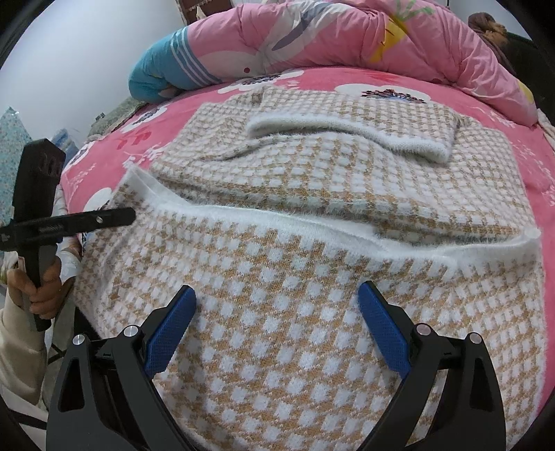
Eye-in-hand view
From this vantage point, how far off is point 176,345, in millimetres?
80

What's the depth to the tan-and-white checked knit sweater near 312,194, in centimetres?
12.6

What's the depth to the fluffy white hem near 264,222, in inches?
5.0

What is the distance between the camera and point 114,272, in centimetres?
15.6

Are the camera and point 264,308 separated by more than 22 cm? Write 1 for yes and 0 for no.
0

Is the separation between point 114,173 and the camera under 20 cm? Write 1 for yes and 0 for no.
0

